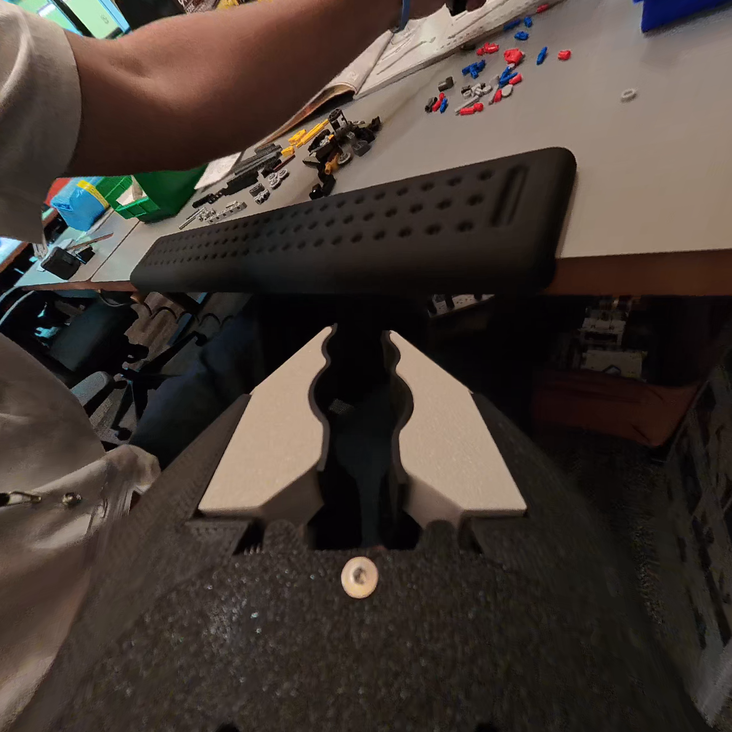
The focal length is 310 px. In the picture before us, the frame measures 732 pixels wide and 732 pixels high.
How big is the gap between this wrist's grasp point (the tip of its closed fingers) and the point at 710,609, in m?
0.434

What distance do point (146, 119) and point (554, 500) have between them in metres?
0.358

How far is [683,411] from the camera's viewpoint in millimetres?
489

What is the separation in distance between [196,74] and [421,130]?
0.685ft

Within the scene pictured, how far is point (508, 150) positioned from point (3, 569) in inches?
16.76

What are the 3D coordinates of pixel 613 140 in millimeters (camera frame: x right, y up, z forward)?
(157, 143, 195)

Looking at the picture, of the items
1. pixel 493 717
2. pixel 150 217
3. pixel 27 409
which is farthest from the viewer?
pixel 150 217

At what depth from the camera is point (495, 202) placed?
0.189 meters

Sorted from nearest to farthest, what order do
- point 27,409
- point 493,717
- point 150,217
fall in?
point 493,717
point 27,409
point 150,217

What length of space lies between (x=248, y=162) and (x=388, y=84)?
0.273 metres

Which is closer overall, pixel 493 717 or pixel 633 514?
pixel 493 717

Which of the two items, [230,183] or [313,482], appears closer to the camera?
[313,482]

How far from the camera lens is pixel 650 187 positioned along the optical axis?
0.167 meters

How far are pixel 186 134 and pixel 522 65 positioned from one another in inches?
12.37

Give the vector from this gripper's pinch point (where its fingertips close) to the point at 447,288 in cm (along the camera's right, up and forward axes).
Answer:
(5.3, 3.4, 4.3)

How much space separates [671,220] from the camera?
153mm

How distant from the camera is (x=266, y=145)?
576 millimetres

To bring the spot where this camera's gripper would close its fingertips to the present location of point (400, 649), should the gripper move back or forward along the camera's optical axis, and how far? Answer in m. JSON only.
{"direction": "back", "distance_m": 0.110}

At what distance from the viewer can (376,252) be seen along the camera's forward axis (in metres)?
0.220

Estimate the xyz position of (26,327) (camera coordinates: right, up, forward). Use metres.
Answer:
(-1.263, 0.143, 1.142)

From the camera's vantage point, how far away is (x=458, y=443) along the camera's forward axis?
0.078m

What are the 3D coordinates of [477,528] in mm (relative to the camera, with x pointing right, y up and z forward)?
(22, -32, 60)

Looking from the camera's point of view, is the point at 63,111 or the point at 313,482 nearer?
the point at 313,482

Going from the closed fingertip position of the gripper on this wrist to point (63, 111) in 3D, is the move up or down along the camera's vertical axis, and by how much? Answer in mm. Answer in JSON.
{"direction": "up", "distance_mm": 160}

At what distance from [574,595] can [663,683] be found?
0.040 feet

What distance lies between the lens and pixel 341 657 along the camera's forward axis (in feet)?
0.136

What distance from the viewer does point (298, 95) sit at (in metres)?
0.291
